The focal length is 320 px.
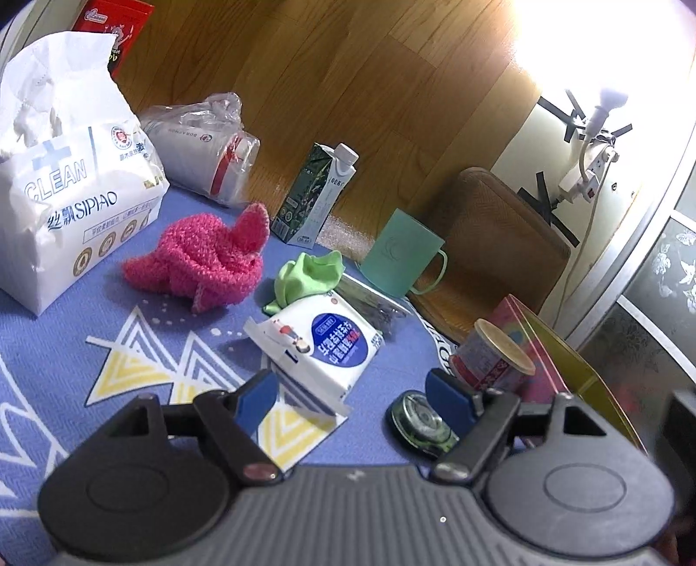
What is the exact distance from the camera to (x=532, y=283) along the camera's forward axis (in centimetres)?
58.5

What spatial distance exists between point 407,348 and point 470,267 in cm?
28.6

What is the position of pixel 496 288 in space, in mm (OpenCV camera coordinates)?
(265, -19, 569)

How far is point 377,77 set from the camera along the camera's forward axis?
378 mm

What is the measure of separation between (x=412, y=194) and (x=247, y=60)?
0.324 metres

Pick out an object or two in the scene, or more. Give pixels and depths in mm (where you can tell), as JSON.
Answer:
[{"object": "paper tub", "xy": [491, 361], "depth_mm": 293}, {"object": "red box", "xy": [117, 26]}, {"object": "big white tissue pack", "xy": [65, 186]}, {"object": "drink carton", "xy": [317, 196], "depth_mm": 353}, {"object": "green cloth", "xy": [309, 274], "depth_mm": 249}, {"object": "mint mug", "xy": [404, 257], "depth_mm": 417}]

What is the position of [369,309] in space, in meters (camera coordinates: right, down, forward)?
(0.012, 0.010, 0.293)

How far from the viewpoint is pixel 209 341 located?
0.172 meters

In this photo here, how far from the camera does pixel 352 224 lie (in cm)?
49.3

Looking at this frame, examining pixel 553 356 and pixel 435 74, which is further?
pixel 553 356

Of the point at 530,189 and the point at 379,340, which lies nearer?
the point at 379,340

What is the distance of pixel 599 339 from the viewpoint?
0.616m

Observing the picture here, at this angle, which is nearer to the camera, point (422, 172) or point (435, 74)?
point (435, 74)

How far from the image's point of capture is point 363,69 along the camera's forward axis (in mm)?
370

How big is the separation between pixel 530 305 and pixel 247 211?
2.046 ft

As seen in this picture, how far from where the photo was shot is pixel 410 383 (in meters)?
0.260

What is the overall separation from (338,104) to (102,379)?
0.428m

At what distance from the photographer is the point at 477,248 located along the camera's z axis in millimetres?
519
